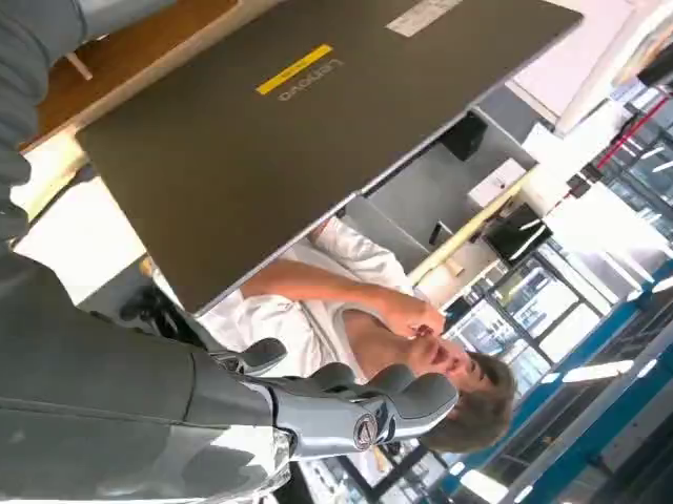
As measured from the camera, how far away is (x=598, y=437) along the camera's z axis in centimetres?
375.5

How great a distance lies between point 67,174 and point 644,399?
4659mm

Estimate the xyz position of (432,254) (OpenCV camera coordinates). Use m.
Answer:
(0.581, 0.017, 2.750)

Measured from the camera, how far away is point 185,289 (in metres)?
0.277

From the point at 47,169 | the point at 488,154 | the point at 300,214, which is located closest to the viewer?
the point at 300,214

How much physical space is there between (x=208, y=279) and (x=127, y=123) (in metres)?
0.198

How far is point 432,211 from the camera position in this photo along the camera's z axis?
292.2 centimetres

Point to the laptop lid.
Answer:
(311, 137)

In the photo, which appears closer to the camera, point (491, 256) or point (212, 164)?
point (212, 164)

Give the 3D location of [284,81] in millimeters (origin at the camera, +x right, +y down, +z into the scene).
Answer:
(-42, -139, 371)

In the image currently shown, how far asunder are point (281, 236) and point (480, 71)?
0.187 metres

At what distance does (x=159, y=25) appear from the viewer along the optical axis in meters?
0.251

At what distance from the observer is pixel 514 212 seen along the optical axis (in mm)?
3118

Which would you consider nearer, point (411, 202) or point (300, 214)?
point (300, 214)

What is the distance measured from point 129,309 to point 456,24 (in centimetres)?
206.4

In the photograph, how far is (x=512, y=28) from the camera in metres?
0.343

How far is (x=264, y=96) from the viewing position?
0.366 m

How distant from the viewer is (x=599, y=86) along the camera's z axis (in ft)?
1.824
